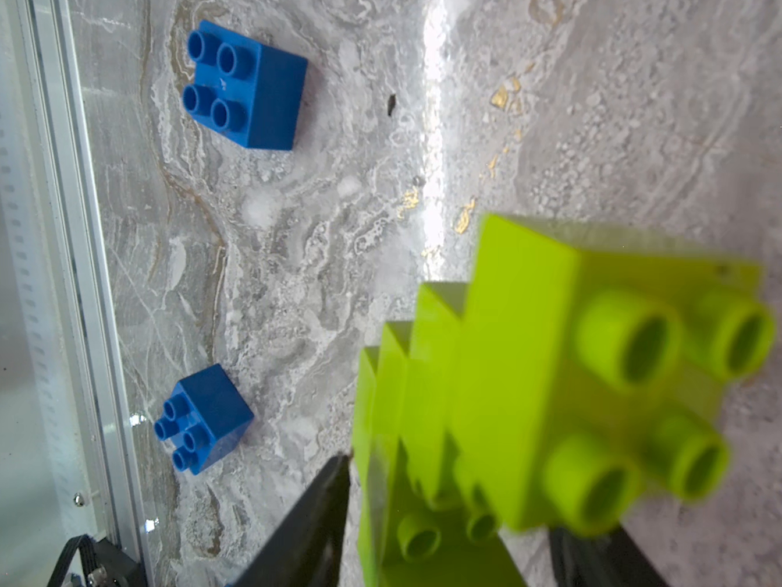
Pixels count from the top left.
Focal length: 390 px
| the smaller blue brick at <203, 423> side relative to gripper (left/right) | left |
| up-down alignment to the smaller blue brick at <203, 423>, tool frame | down: 5.1 cm |
